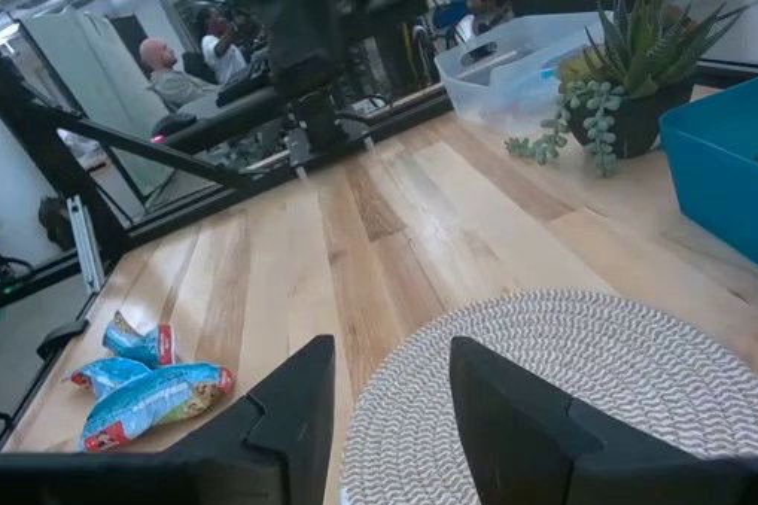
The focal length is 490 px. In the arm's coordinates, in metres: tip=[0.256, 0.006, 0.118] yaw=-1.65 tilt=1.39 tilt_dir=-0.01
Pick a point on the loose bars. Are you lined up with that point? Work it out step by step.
Loose bars: at (149, 383)
Spot straight below the gripper: below the image
Error right in the image: about -0.206 m
Error up in the image: about 0.172 m
Image right, in the arm's axes = (cos(yaw), sin(yaw)) = (cos(-1.65), sin(-1.65)) = (-0.079, -0.997)
Image up, in the arm's axes = (-sin(yaw), cos(yaw)) = (0.997, -0.079)
Move = error right * image right + error up * image up = -0.206 * (-0.079, -0.997) + 0.172 * (0.997, -0.079) = (0.188, 0.192) m
Target = tip + move = (0.256, 0.006) + (0.188, 0.192) = (0.444, 0.198) m
Length of the move = sqrt(0.188^2 + 0.192^2) = 0.269 m
Lined up (within 0.02 m)? 0.269 >= 0.02, so no
